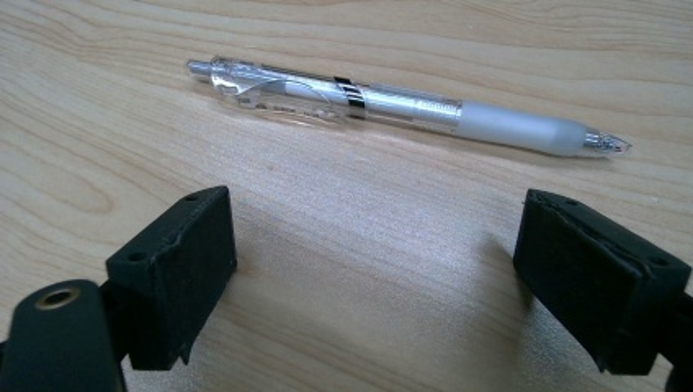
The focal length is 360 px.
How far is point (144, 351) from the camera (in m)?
0.062
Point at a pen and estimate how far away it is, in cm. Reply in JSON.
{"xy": [268, 87], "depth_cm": 11.7}
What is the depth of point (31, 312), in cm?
5.4
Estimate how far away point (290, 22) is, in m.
0.145
